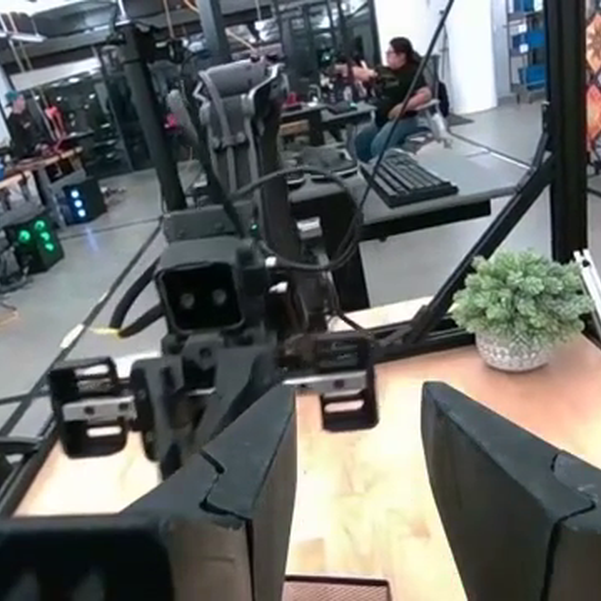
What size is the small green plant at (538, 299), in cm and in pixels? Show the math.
Actual span ~ 14.0 cm
Opposite edges: (464, 287), (589, 308)
Span in the image = sqrt((589 - 464)**2 + (308 - 287)**2) = 127 px
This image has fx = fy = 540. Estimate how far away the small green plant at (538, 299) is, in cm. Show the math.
Distance = focal length * actual span / span in the image = 540 * 14.0 / 127 = 59.5 cm
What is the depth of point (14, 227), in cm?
464.0
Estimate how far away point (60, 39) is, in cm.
499.4
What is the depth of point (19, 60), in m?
4.93
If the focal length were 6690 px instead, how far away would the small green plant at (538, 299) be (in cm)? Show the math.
Distance = focal length * actual span / span in the image = 6690 * 14.0 / 127 = 737.5 cm
